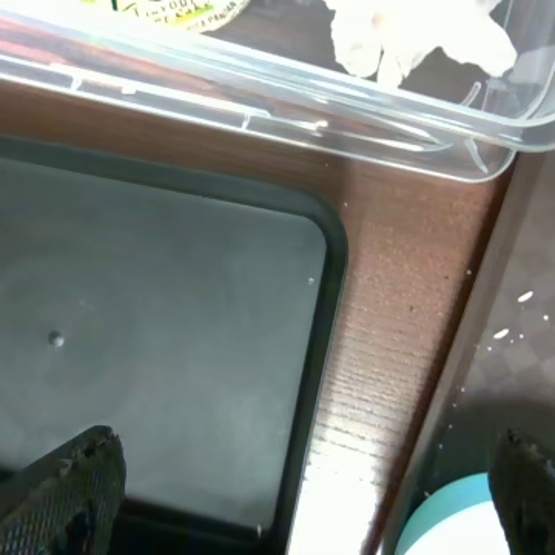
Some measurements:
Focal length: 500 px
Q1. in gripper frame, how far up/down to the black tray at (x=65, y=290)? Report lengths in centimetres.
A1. 4.2 down

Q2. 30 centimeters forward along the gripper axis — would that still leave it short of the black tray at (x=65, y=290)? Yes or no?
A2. No

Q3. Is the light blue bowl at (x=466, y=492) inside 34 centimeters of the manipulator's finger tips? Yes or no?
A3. Yes

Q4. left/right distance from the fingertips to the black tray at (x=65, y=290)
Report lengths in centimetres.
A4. 11.8 left

